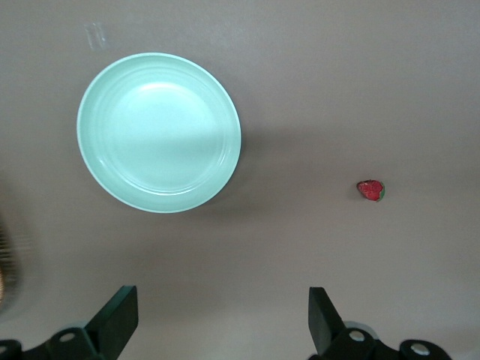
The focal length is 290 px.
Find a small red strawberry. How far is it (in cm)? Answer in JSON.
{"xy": [372, 189], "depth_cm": 41.7}
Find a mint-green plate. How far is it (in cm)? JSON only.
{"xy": [159, 134], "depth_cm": 37.6}
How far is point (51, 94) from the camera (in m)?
0.353
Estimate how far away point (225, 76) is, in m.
0.367
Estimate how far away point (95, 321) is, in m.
0.116
